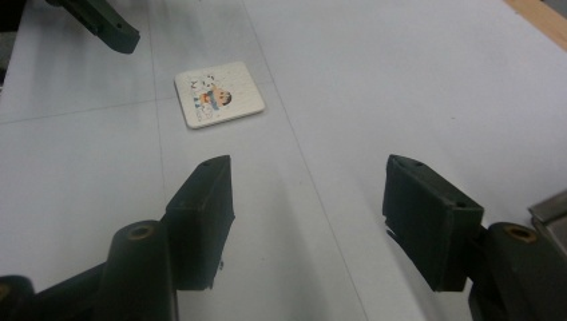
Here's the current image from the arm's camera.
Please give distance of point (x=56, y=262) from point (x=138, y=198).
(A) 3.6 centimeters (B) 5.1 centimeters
B
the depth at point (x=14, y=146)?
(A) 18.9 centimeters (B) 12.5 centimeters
A
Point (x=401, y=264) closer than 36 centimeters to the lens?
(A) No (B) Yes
B
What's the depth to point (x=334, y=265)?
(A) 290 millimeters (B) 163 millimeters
B
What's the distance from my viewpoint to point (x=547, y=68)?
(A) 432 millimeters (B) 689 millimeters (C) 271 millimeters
C
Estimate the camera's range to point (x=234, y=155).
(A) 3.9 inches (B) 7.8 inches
B
